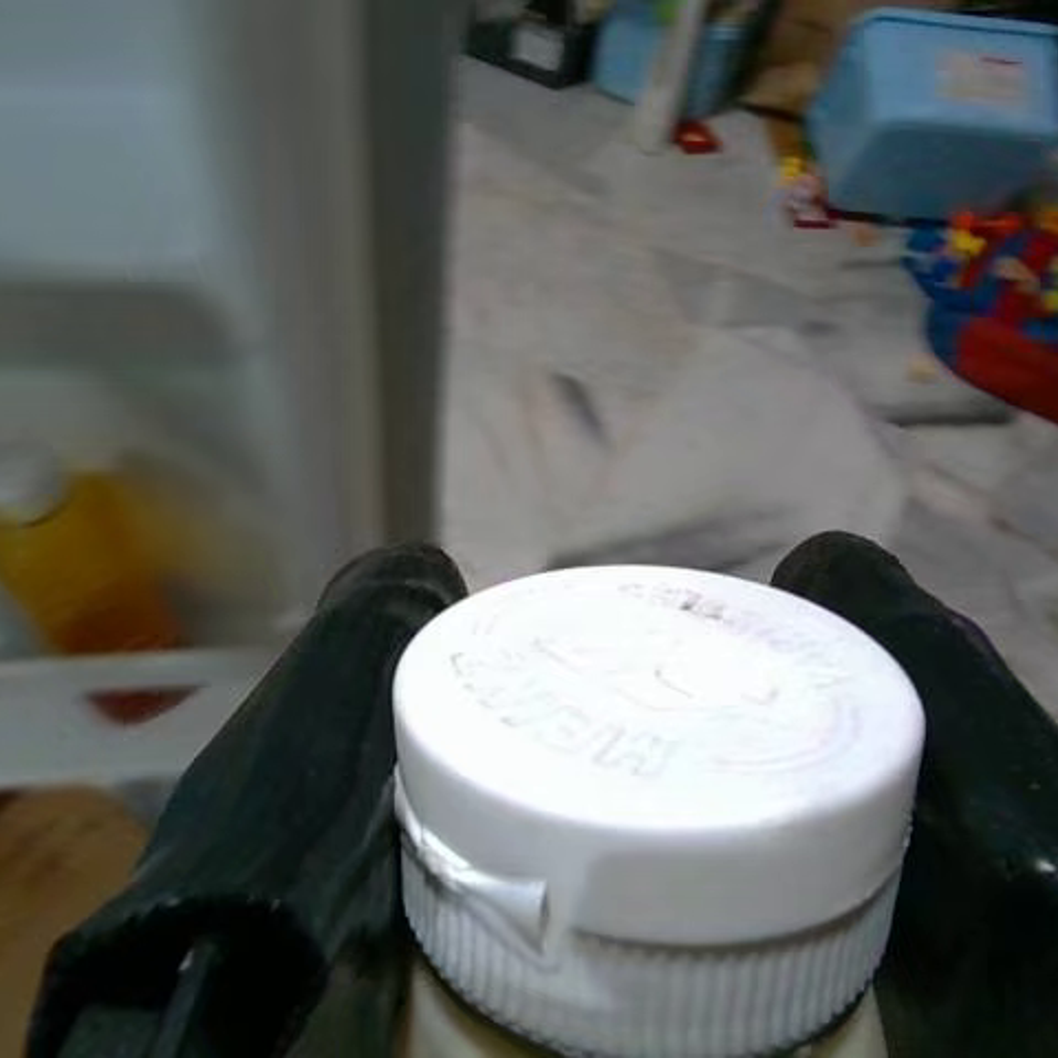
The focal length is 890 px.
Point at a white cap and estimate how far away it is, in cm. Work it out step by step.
Pixel: (662, 761)
Opposite edges: (400, 812), (909, 812)
Apparent span = 909 - 400 = 509 px
Physical span ~ 3.4 cm
Distance from the camera = focal length * physical span / apparent span = 890 * 3.4 / 509 = 5.9 cm
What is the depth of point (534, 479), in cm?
97.1
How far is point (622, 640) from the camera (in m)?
0.07
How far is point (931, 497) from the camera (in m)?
1.03
